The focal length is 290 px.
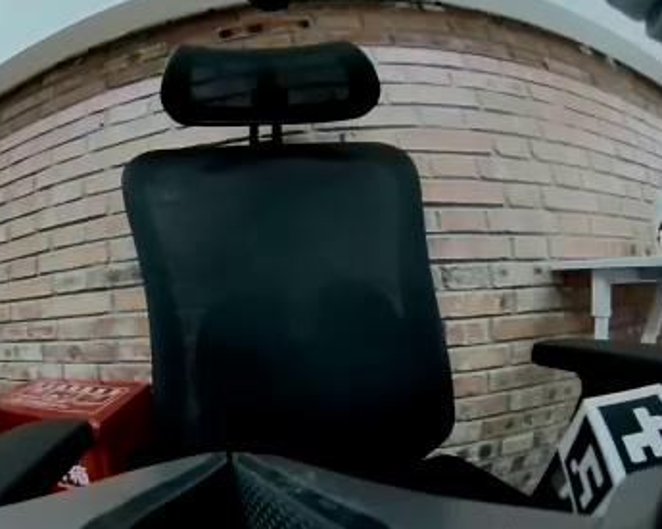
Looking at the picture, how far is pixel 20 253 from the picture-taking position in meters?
0.508

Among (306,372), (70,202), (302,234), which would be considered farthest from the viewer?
(70,202)

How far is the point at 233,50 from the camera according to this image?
1.555 feet

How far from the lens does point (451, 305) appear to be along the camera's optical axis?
0.665 meters

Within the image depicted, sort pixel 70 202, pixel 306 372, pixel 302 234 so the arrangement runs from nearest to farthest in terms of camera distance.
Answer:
1. pixel 306 372
2. pixel 302 234
3. pixel 70 202

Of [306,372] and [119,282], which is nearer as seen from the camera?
[306,372]

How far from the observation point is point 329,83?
0.507 m

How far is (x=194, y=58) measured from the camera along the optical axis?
0.422 m

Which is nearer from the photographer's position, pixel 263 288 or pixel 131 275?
pixel 263 288

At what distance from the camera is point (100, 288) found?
0.546 meters

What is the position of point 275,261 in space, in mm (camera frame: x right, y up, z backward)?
(-86, 6, -455)

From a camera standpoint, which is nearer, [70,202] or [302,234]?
[302,234]

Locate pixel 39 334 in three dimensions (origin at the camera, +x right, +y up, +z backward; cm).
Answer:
(-77.1, -16.9, -50.1)

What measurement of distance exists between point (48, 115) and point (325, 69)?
0.784 metres

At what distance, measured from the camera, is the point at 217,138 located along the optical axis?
0.618m

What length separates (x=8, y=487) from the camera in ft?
0.208

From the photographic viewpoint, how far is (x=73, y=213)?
1.797 ft

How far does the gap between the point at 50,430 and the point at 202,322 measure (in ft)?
0.846

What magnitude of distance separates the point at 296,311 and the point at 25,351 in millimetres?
804

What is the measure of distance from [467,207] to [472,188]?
0.167 ft

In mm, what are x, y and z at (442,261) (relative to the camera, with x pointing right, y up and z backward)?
(245, 10, -669)

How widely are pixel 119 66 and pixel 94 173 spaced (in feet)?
1.093

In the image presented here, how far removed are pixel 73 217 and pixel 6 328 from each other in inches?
16.85
